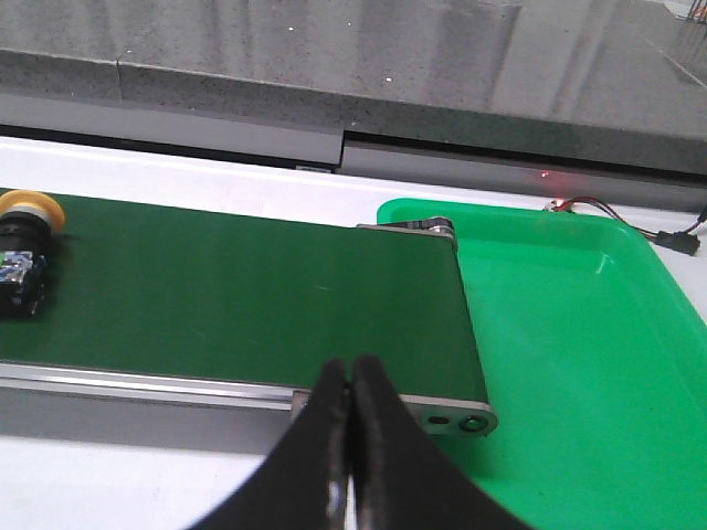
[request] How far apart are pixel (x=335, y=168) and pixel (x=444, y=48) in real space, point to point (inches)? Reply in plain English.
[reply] The estimated distance from pixel (x=444, y=48) to pixel (x=335, y=168) is 8.9 in.
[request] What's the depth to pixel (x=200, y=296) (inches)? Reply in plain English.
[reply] Pixel (x=200, y=296) sits 13.3 in from the camera.
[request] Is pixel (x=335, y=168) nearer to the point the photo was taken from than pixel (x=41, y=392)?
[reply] no
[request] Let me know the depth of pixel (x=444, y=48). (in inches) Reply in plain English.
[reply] Along the camera's viewing axis, pixel (x=444, y=48) is 26.9 in out.
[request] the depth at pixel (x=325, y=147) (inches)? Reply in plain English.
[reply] Seen from the camera, pixel (x=325, y=147) lies at a depth of 22.8 in.
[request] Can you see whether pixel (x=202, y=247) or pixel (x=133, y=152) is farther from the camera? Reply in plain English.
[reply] Depth comparison of pixel (x=202, y=247) and pixel (x=133, y=152): the farther is pixel (x=133, y=152).
